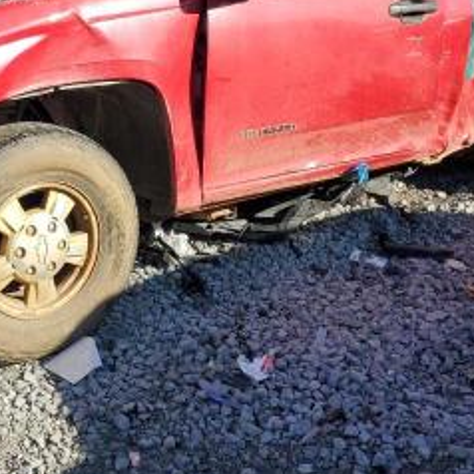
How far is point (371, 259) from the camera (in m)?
4.92
